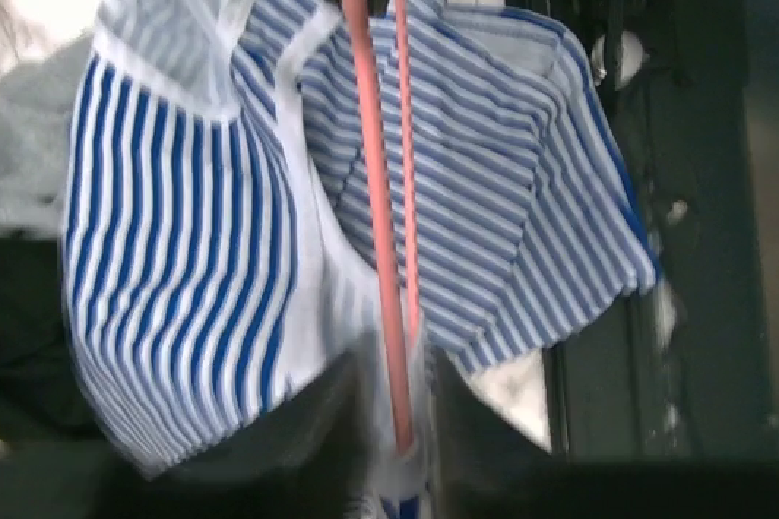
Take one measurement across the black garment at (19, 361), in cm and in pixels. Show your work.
Real span ~ 10.6 cm
Opposite edges: (10, 238), (25, 440)
Span in pixels = sqrt((25 - 10)**2 + (440 - 238)**2) = 203 px
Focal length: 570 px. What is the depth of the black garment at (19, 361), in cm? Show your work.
Distance from the camera = focal length * real span / span in pixels = 570 * 10.6 / 203 = 29.8 cm
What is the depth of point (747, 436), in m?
0.340
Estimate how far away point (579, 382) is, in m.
0.344
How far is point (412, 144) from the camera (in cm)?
30.7
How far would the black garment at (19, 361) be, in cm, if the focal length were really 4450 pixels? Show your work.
Distance from the camera = focal length * real span / span in pixels = 4450 * 10.6 / 203 = 232.4 cm
